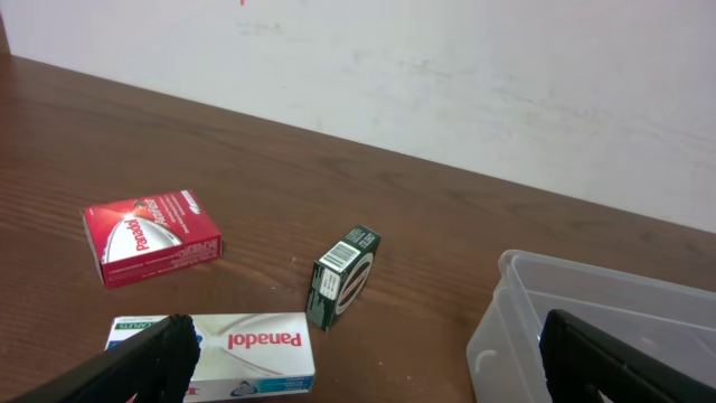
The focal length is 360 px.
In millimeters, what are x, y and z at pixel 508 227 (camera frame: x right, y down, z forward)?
(203, 35, 500)

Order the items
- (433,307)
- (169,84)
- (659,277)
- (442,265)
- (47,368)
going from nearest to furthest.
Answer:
1. (47,368)
2. (433,307)
3. (442,265)
4. (659,277)
5. (169,84)

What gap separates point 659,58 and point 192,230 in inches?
25.72

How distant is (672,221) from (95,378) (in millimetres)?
859

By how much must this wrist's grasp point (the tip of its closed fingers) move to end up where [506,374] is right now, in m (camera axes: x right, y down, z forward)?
(0.093, 0.075, 0.133)

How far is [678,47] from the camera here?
51.0cm

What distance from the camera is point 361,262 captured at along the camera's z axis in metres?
0.28

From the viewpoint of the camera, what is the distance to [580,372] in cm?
7.9

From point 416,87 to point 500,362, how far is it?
0.43 metres

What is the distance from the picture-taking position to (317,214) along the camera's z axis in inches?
16.37

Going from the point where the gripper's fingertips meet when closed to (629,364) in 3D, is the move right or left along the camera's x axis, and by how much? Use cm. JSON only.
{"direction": "right", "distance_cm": 5.0}

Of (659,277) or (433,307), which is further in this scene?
(659,277)

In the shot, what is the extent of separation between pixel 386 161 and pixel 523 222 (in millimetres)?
221

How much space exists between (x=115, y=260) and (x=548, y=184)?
63.3 centimetres

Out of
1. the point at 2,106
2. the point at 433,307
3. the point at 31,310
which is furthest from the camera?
the point at 2,106

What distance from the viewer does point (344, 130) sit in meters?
0.60

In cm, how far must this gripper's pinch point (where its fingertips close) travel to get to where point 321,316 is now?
19.7

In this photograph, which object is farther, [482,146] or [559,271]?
[482,146]

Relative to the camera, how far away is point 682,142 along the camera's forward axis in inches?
22.87

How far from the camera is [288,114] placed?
0.59 m

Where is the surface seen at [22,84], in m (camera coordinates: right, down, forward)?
(-0.469, -0.163, 0.499)

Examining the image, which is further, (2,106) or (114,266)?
(2,106)

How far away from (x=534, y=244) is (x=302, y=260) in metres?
0.32

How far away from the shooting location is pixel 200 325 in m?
0.24

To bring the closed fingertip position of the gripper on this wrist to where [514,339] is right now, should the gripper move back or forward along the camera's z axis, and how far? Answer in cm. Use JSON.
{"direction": "forward", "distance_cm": 12.4}

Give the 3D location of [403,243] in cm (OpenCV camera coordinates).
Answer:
(4.8, 4.6, 41.1)

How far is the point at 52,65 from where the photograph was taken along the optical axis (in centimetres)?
57.1
